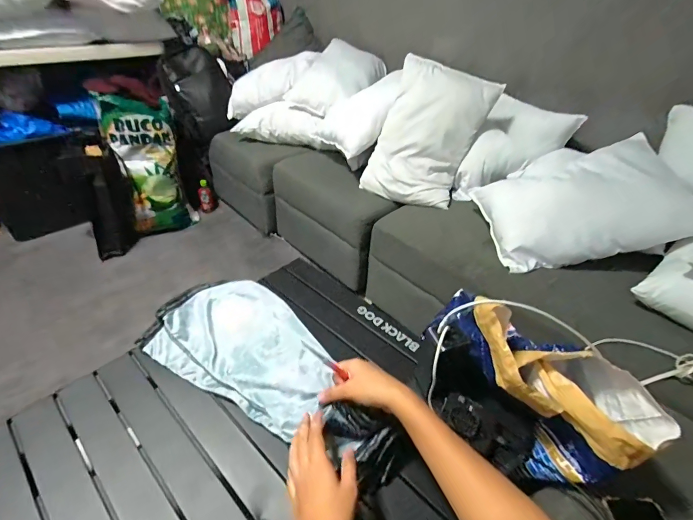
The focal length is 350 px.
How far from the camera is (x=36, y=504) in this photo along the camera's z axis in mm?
451

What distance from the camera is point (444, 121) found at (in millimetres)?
1146

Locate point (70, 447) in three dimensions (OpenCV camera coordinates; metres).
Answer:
(-0.401, 0.272, 0.510)

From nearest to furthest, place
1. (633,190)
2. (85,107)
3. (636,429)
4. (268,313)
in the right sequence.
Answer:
(636,429) < (268,313) < (633,190) < (85,107)

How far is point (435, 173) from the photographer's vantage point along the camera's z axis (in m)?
1.190

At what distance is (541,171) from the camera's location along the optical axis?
115.3cm

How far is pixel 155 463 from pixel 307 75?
1.471 meters

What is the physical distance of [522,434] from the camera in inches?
21.81

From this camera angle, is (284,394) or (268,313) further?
(268,313)

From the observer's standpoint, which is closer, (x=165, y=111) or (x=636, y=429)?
(x=636, y=429)

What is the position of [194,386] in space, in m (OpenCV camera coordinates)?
(-0.257, 0.212, 0.590)

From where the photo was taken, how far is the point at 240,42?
6.161 feet

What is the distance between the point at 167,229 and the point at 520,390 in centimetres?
162.8

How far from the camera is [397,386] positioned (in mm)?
455

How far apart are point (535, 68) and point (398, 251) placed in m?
0.940

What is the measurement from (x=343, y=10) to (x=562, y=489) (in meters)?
2.108

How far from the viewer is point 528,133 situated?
1.207 m

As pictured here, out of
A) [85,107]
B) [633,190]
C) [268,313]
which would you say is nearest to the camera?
[268,313]

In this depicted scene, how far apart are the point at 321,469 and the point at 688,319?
35.03 inches

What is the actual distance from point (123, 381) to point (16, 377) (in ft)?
2.580

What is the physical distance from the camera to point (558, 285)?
0.949 meters

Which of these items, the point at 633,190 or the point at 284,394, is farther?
the point at 633,190

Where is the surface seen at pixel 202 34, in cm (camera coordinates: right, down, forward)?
(-71.2, -111.6, 173.7)
